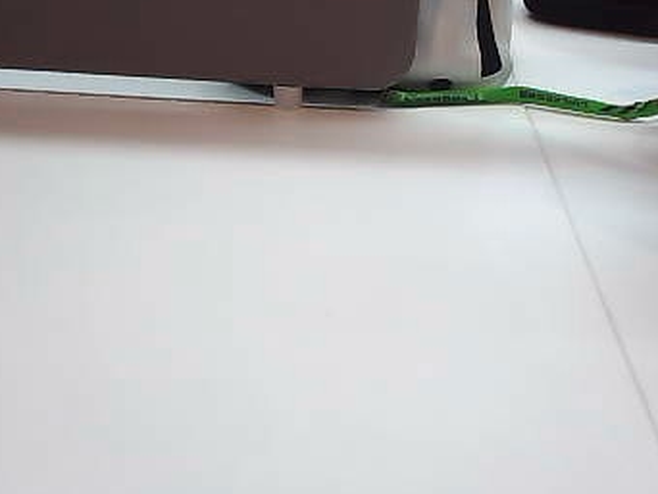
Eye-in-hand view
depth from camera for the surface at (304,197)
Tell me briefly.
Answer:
Maybe 564 millimetres.
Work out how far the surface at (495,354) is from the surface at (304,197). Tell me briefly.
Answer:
That's roughly 195 millimetres.
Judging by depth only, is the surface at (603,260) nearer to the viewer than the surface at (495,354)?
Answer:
no
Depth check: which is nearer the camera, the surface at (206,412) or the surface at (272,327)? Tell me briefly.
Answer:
the surface at (206,412)
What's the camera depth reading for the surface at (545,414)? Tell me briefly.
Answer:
The surface at (545,414) sits about 376 millimetres away.
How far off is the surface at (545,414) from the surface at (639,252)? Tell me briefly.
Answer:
Looks like 175 millimetres.
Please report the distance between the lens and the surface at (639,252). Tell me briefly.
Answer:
I'd estimate 510 millimetres.
